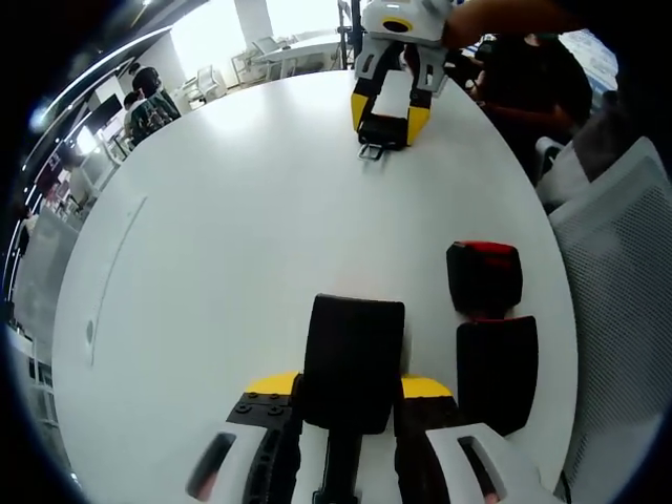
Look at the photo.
Query: Please tell me the depth of pixel (443, 316) as seen from the camera. Report lengths in cm. Reply in plain English.
Result: 13 cm, roughly.
Query: How much farther into the scene does pixel (486, 134) lie than pixel (249, 282) in cm? Reply in plain English.
Result: Something like 7 cm.
Query: Camera-to-pixel (382, 258) range in cm? Reply in plain English.
Result: I'd say 16 cm.
Query: Pixel (205, 290) nearer to the lens than pixel (238, 154)?
Result: yes
Query: How far apart are pixel (443, 316) and pixel (486, 134) in real space, point to point in cm? Reply in plain English.
Result: My estimate is 27 cm.
